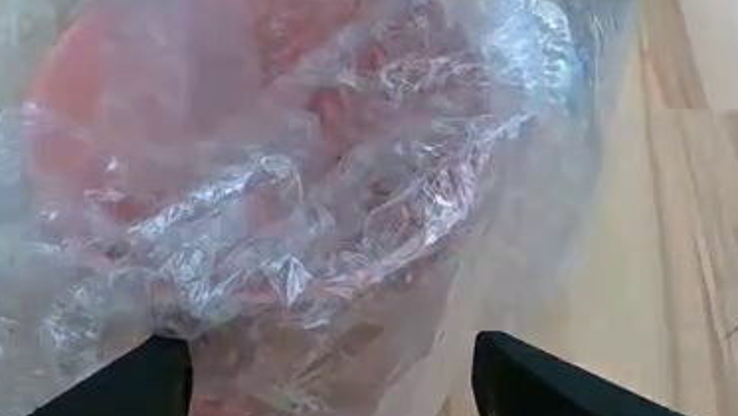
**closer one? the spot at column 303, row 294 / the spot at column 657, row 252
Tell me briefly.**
The spot at column 303, row 294, it seems.

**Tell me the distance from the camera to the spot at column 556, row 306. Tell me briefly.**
Somewhere near 21.0 cm.

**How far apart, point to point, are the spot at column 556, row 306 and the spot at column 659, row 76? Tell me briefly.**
Somewhere around 11.7 cm.

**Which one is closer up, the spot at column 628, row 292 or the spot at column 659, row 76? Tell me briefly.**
The spot at column 628, row 292 is nearer the lens.

